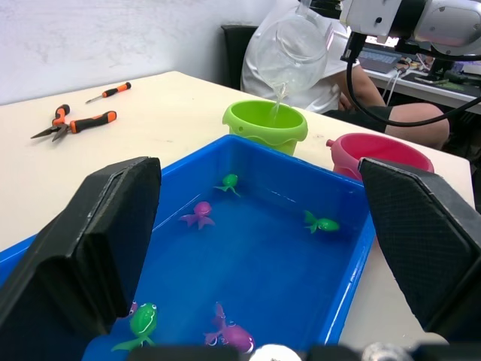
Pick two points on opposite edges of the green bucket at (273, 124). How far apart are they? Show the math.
Actual span ≈ 11.0 cm
Edges: (228, 108), (306, 137)
Apparent span = √((306 − 228)² + (137 − 108)²) = 83 px
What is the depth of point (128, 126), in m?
0.526
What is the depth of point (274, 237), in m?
0.304
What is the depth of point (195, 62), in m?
0.934
